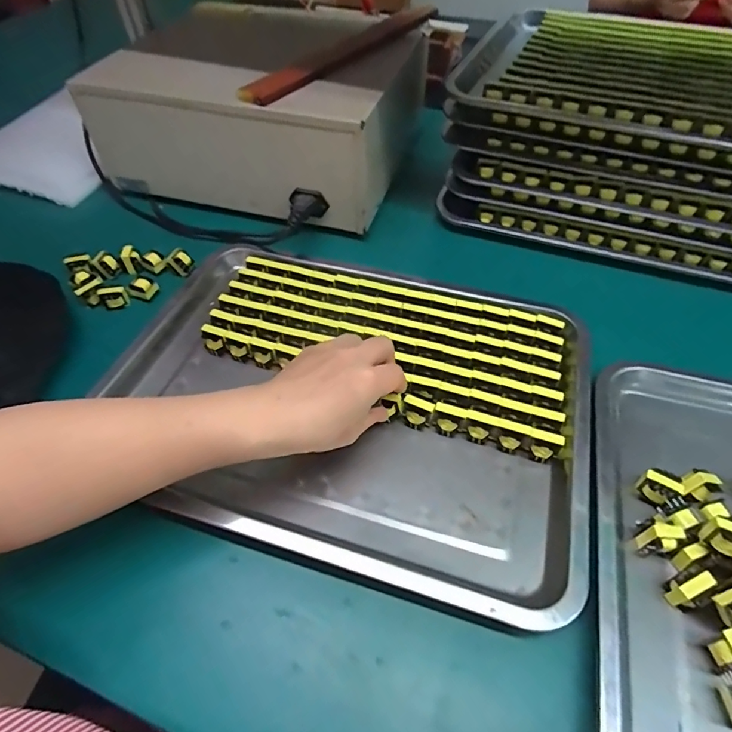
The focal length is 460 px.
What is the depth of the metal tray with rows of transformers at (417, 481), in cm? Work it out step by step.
Edge pixels: (89, 395), (589, 561)
Real size ≈ 45.3 cm
Size in pixels = sqrt((589 - 89)^2 + (561 - 395)^2) = 527 px
Distance = focal length * real size / size in pixels = 460 * 45.3 / 527 = 39.5 cm
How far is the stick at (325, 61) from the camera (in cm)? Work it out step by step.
Edge pixels: (243, 101), (432, 6)
Real size ≈ 24.4 cm
Size in pixels = sqrt((432 - 243)^2 + (101 - 6)^2) = 212 px
Distance = focal length * real size / size in pixels = 460 * 24.4 / 212 = 52.9 cm
